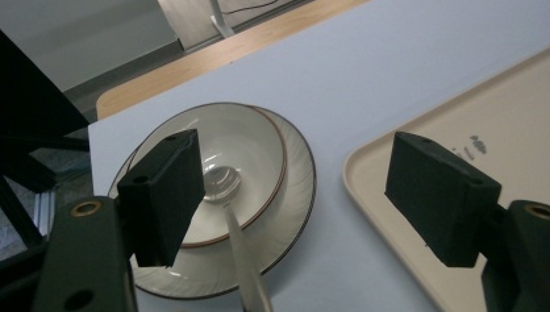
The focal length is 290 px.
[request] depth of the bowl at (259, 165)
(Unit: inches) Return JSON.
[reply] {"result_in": 9.1}
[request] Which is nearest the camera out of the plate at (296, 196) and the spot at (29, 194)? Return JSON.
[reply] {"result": "plate at (296, 196)"}
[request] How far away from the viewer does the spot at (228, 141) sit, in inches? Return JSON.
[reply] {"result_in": 9.4}
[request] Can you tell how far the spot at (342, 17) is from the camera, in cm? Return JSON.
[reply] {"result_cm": 41.5}
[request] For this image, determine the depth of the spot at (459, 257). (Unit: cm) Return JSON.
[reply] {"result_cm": 7.9}
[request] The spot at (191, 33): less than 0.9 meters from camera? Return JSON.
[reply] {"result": false}
